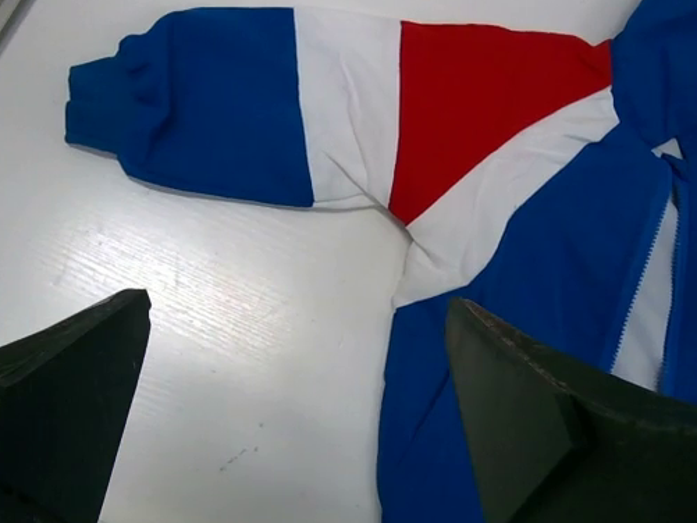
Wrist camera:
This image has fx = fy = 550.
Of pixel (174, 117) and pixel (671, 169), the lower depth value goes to pixel (174, 117).
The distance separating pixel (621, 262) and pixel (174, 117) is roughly 331 millimetres.
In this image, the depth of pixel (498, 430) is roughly 108 millimetres.
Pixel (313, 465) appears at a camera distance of 363 millimetres.
